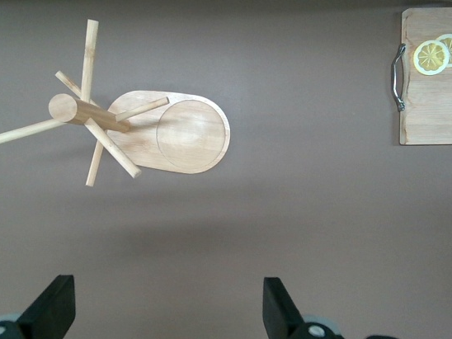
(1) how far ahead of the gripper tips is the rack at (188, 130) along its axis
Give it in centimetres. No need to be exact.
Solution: 40 centimetres.
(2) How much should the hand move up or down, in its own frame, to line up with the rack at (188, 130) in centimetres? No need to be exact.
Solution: 8 centimetres up.
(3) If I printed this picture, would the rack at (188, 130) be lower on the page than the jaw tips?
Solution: No.
